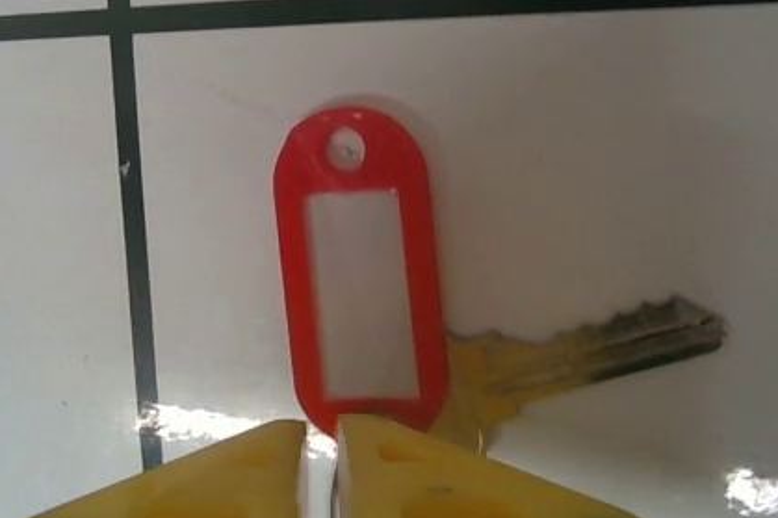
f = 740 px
The key lies to the gripper's right.
